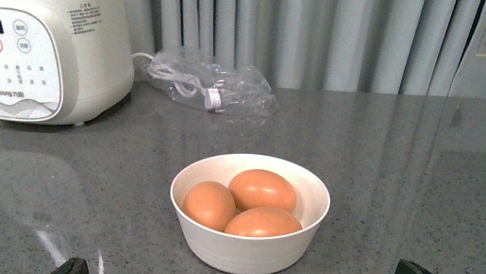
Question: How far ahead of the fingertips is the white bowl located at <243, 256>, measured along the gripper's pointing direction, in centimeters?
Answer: 11.7 cm

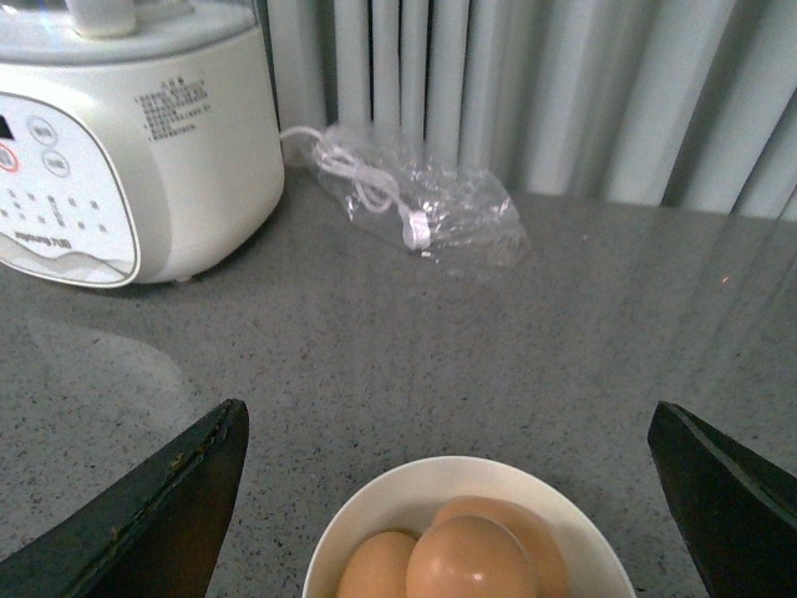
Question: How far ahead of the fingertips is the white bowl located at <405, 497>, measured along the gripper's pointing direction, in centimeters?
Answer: 6.5 cm

